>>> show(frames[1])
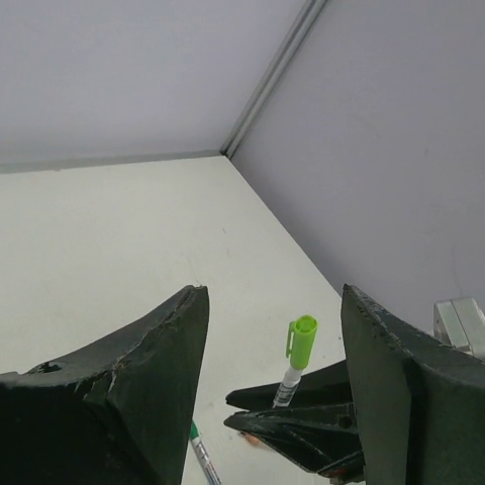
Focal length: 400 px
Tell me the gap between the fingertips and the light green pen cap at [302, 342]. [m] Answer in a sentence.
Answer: It's 0.075 m.
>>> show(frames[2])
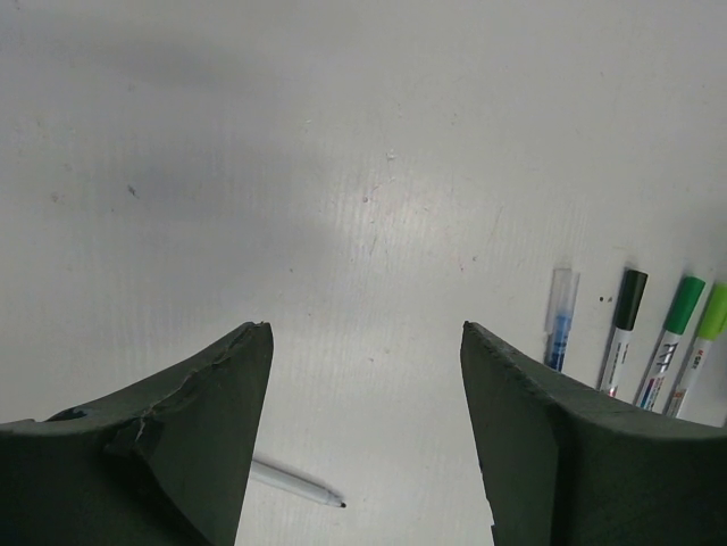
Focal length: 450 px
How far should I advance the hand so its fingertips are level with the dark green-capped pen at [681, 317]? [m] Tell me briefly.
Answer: 0.100 m along the approach axis.
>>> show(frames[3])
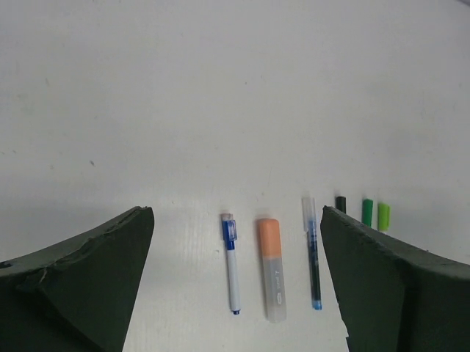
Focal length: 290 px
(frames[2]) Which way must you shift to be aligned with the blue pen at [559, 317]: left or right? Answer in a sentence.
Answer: Pretty sure it's right.
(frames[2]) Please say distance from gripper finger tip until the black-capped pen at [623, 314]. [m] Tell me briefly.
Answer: 0.235 m, roughly.
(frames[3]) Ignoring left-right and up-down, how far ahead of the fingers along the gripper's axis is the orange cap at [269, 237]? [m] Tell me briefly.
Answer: 0.080 m forward.
